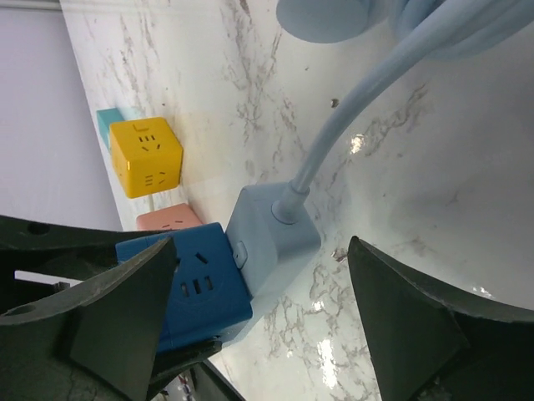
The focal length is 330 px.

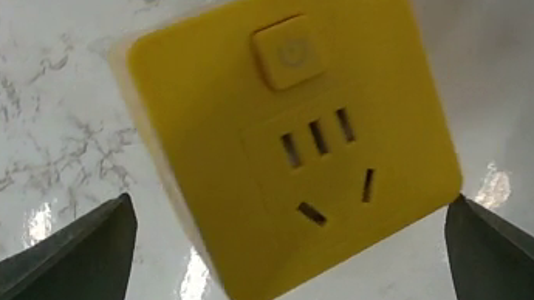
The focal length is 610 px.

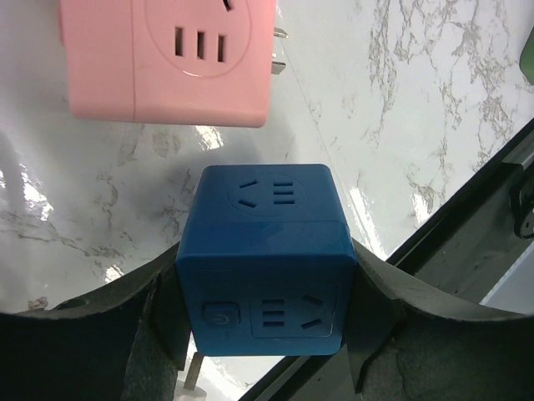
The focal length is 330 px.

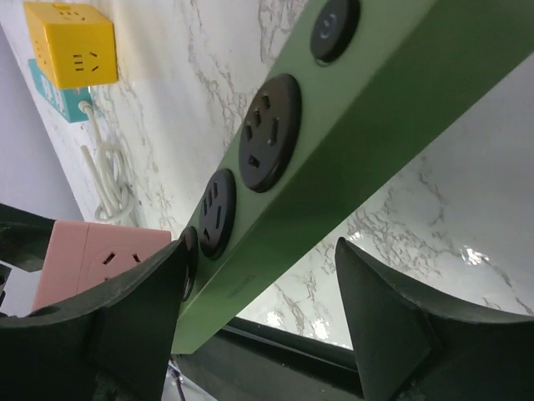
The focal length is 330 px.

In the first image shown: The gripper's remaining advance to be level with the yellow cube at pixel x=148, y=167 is 162 millimeters.
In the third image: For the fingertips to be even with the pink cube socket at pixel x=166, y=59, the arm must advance 8 millimeters.
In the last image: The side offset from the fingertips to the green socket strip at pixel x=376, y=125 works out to 28 millimeters to the right.
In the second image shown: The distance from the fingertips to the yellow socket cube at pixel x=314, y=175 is 29 millimeters.
